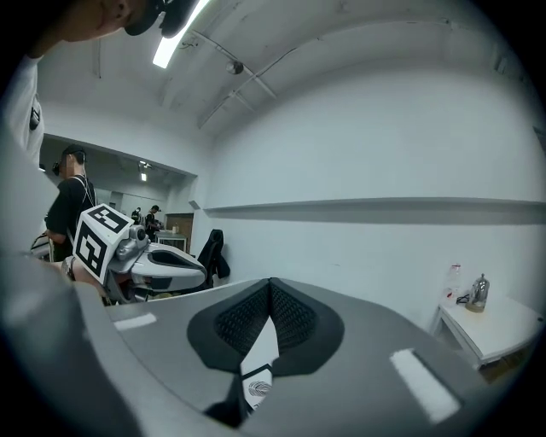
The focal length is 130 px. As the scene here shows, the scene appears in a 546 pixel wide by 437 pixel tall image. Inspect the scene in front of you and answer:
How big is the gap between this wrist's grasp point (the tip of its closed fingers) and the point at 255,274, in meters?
1.453

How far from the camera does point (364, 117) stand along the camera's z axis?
756mm

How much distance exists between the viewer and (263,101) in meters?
1.565

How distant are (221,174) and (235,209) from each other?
687 millimetres

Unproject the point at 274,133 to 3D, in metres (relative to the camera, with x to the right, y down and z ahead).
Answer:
(0.004, -0.974, 1.340)

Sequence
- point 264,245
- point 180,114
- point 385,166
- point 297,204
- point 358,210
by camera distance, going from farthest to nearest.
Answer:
point 180,114, point 264,245, point 297,204, point 358,210, point 385,166

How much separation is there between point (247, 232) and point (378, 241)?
134.0cm

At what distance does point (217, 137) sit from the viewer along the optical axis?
238.2cm

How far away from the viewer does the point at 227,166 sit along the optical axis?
1.880 metres

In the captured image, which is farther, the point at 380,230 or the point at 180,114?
the point at 180,114

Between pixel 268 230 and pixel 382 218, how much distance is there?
104.7cm

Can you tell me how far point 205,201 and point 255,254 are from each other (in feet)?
4.881

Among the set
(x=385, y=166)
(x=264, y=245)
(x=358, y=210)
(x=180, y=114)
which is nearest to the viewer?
(x=385, y=166)

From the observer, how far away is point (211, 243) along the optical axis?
149.5 cm

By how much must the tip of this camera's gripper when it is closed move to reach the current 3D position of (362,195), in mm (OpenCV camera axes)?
(595, -205, 652)

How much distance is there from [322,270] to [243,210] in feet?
3.930

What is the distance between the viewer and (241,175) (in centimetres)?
159.4

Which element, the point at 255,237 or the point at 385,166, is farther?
the point at 255,237

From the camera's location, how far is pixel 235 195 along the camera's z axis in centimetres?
161.8

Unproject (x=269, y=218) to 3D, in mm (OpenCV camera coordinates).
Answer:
(-52, 13, 1394)

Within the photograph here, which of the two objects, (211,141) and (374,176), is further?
(211,141)

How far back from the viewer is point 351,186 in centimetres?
81.2

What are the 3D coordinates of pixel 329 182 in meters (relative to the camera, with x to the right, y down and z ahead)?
(0.420, -0.268, 0.911)

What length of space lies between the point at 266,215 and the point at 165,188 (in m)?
6.617

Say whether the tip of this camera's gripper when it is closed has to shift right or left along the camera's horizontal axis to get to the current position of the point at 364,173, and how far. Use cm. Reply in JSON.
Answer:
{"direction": "right", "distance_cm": 63.2}

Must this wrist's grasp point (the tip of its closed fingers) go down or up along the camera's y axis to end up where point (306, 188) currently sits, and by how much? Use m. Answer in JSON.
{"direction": "up", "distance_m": 0.295}

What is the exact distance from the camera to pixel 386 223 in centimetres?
73.4
